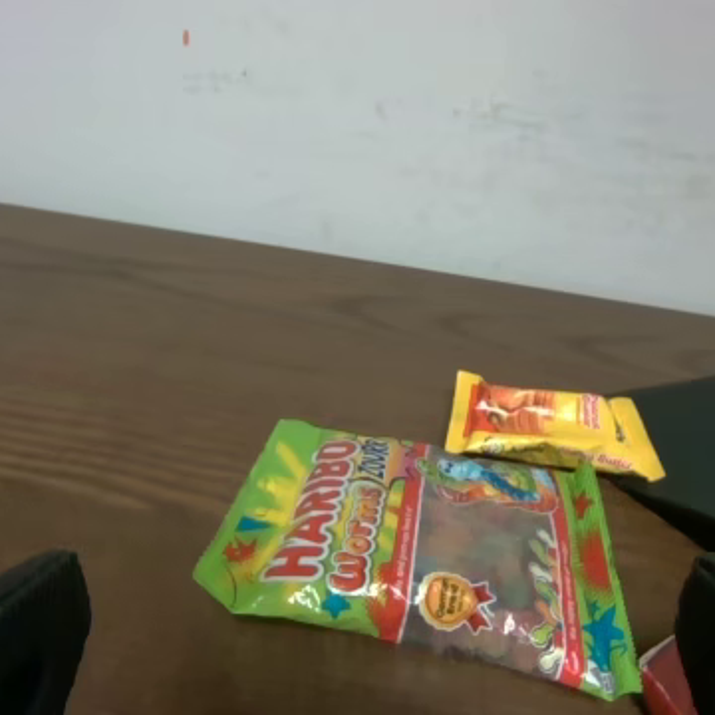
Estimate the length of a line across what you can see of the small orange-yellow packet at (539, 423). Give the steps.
Real size ~ 12.3 cm
Edges: (450, 410), (649, 440)
Size in pixels = sqrt((649 - 450)**2 + (440 - 410)**2) = 201 px
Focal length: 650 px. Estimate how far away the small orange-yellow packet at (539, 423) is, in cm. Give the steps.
Depth = focal length * real size / size in pixels = 650 * 12.3 / 201 = 39.8 cm
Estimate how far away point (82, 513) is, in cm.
31.0
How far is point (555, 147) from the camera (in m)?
0.55
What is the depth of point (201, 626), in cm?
26.7
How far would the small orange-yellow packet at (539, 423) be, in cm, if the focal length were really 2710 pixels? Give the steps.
Depth = focal length * real size / size in pixels = 2710 * 12.3 / 201 = 165.8 cm
